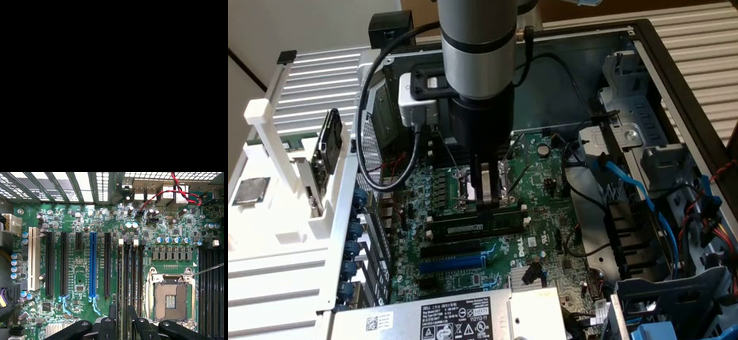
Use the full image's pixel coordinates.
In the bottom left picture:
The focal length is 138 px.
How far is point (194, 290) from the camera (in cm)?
20.9
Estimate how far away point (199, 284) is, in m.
0.210
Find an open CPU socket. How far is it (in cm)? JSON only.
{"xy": [170, 298], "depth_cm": 20.7}
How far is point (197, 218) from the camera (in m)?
0.212
